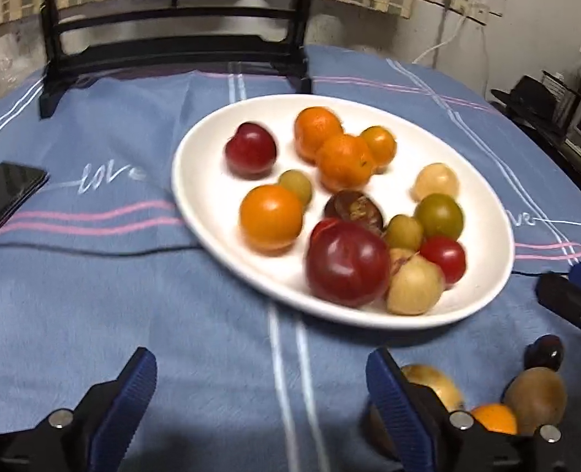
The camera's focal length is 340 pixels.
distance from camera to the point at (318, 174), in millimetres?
270
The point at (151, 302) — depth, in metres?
0.168
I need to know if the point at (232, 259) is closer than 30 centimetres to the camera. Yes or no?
Yes
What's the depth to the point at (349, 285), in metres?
0.143
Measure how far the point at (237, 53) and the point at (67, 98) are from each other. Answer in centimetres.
23.9
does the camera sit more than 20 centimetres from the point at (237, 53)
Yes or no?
Yes
